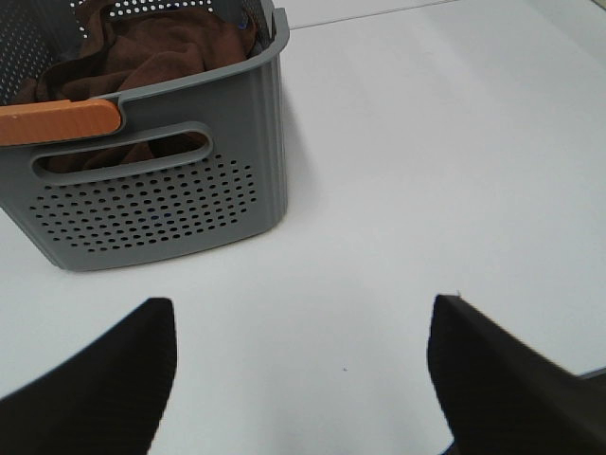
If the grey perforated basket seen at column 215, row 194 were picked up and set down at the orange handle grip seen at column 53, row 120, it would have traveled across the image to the left.
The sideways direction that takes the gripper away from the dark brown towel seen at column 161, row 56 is right.
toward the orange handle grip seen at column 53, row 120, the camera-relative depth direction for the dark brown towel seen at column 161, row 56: closer
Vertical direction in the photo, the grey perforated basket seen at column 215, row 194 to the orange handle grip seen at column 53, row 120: up.
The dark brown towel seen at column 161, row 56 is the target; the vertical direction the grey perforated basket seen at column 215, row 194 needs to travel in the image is up.
